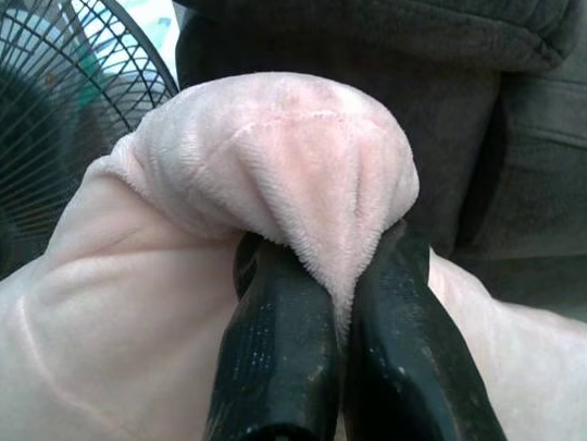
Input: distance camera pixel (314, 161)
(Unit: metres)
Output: Pixel (314, 161) sits about 0.068 m away.
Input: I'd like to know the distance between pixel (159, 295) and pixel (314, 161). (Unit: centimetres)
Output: They're about 6.8 cm apart.
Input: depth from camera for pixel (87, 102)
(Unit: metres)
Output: About 0.298 m from the camera.
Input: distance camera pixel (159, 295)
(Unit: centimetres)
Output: It's roughly 11.7 cm from the lens.
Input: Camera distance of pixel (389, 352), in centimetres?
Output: About 5.8 cm.
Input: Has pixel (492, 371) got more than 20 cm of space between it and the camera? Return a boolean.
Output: false
